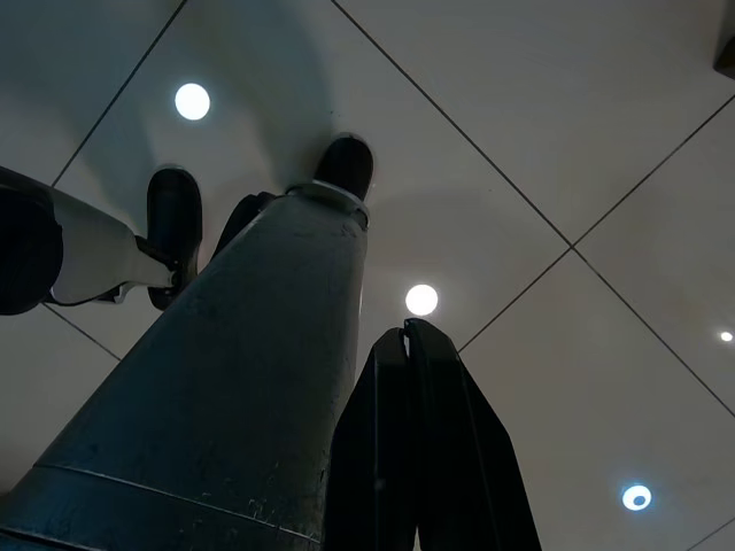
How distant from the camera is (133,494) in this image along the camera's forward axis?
0.275 ft

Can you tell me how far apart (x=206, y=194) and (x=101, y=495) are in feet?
1.804

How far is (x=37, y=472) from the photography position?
8.8cm

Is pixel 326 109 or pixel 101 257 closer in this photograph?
pixel 101 257

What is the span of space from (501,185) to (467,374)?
1.787ft

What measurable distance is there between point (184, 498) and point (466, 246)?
0.562 meters

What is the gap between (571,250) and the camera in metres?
0.624

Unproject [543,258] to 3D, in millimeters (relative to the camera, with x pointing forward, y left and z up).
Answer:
(624, -237, 13)

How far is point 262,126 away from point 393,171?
0.557ft

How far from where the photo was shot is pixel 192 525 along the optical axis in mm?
82

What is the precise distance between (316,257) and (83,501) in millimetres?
106

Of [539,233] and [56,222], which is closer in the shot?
[56,222]

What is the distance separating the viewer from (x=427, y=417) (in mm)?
75

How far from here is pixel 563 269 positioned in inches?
24.89

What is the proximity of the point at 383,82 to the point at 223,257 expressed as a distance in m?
0.459

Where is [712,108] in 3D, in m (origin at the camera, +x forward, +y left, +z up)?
(0.561, -0.417, 0.193)

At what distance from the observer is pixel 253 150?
579 mm

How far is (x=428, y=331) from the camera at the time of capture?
0.095 m

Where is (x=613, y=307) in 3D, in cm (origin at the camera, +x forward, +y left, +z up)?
(64.8, -34.5, -5.4)

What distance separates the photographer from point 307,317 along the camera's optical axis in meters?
0.137

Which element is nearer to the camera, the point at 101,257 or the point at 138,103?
the point at 101,257
